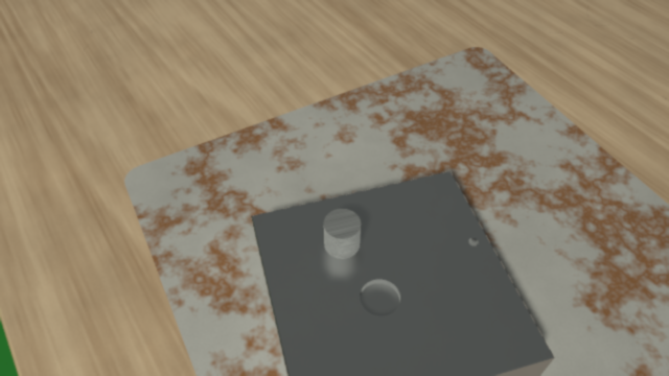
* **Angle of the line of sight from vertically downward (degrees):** 39°
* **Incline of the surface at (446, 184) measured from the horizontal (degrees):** 0°
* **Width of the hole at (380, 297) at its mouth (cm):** 2 cm
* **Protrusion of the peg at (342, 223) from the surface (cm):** 2 cm
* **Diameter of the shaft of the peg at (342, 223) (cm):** 2 cm
